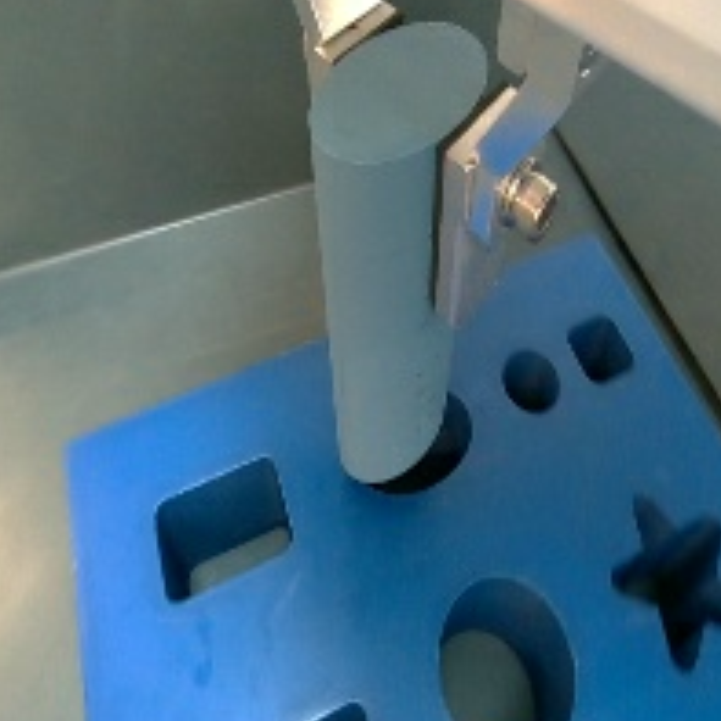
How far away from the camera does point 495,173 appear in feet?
0.354

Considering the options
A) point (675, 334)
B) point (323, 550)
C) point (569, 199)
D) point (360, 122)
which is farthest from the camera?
point (569, 199)

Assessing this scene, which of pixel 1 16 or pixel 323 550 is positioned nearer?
pixel 323 550

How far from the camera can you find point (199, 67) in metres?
0.297

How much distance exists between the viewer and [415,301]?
0.134 m

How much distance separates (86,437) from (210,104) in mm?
158

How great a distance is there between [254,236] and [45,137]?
0.109 m

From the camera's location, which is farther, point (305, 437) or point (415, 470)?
point (415, 470)

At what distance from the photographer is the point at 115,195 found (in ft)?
1.031

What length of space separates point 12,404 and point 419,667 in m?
0.214

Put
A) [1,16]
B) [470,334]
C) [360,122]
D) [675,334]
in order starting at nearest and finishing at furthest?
[360,122]
[470,334]
[1,16]
[675,334]

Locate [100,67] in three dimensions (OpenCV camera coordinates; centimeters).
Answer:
(-12.8, -10.8, 28.4)

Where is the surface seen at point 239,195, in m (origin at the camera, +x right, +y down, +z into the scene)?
(-0.070, -0.072, 0.335)

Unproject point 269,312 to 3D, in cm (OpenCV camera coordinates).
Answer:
(-4.7, -1.8, 29.7)

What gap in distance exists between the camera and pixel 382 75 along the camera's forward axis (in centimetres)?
12.1

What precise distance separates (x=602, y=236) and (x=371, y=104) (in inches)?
9.73

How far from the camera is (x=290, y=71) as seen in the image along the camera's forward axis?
310 millimetres

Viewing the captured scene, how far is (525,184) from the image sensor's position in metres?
0.110

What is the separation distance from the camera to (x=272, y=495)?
0.224 meters

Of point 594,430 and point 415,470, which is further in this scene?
point 415,470

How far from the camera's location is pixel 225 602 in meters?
0.185

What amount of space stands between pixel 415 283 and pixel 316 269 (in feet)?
0.609

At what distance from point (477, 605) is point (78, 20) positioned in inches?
10.40
